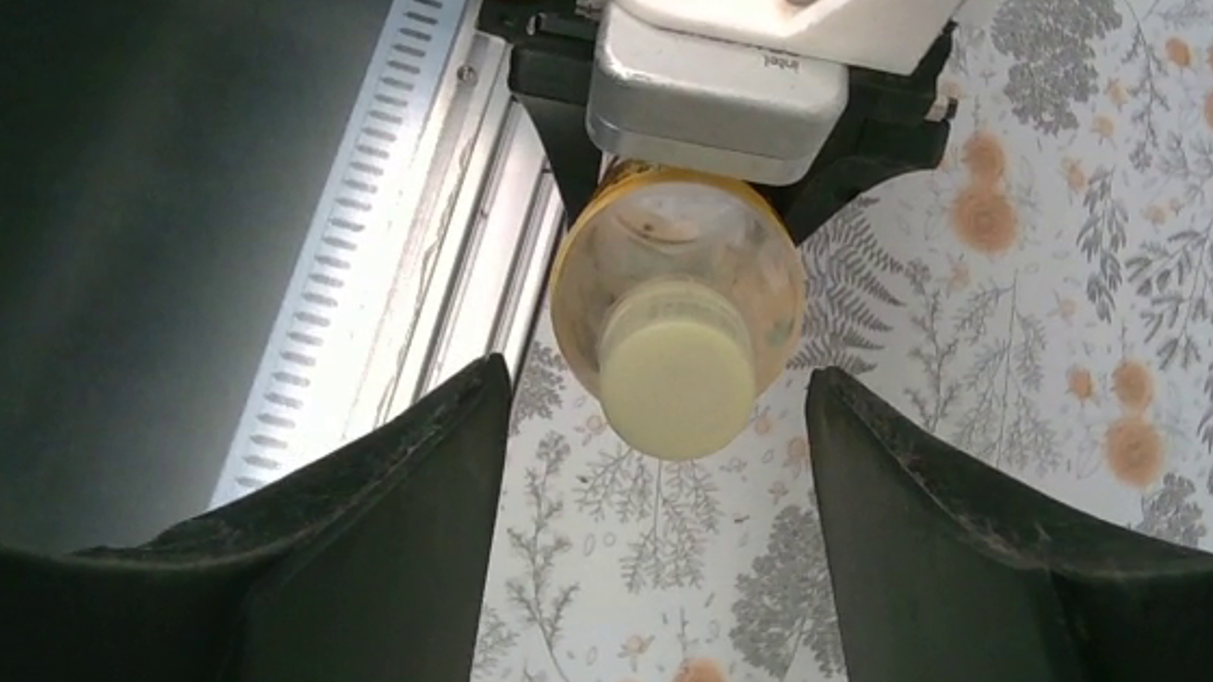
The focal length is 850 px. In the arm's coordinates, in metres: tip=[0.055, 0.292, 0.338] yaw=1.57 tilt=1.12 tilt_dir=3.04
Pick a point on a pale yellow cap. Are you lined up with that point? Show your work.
Pale yellow cap: pixel (674, 369)
Spot straight below the gripper: (648, 388)
Gap right in the image ~ 0.004 m
Gap up in the image ~ 0.004 m
Image right, in the arm's axes = (cos(yaw), sin(yaw)) = (cos(1.57), sin(1.57)) = (0.001, 1.000)
Image up, in the arm's axes = (-sin(yaw), cos(yaw)) = (-1.000, 0.001)
Move = gap right * image right + gap up * image up = 0.004 * (0.001, 1.000) + 0.004 * (-1.000, 0.001) = (-0.004, 0.004) m
Target = tip + move = (0.055, 0.292) + (-0.004, 0.004) = (0.051, 0.296) m
Distance to move = sqrt((-0.004)**2 + 0.004**2) = 0.006 m
Lined up (within 0.02 m)? 0.006 < 0.02, so yes
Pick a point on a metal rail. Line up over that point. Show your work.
Metal rail: pixel (414, 213)
Spot straight below the gripper: (648, 388)
Gap right in the image ~ -0.074 m
Gap up in the image ~ 0.131 m
Image right, in the arm's axes = (cos(yaw), sin(yaw)) = (cos(1.57), sin(1.57)) = (0.001, 1.000)
Image up, in the arm's axes = (-sin(yaw), cos(yaw)) = (-1.000, 0.001)
Move = gap right * image right + gap up * image up = -0.074 * (0.001, 1.000) + 0.131 * (-1.000, 0.001) = (-0.131, -0.074) m
Target = tip + move = (0.055, 0.292) + (-0.131, -0.074) = (-0.076, 0.218) m
Distance to move = sqrt((-0.131)**2 + (-0.074)**2) = 0.150 m
Lined up already (within 0.02 m)? 0.150 >= 0.02, so no
